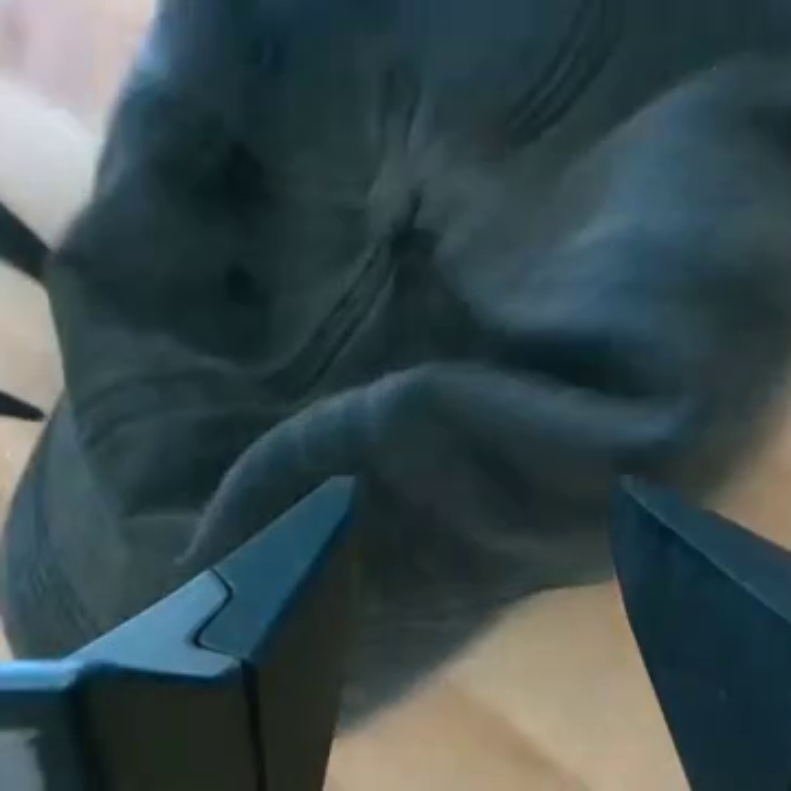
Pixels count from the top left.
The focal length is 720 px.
How does the arm need to move the fingertips, in the gripper frame, to reach the crumpled crown at (458,288)? Roughly is fine.
0cm left, 2cm up, 7cm forward

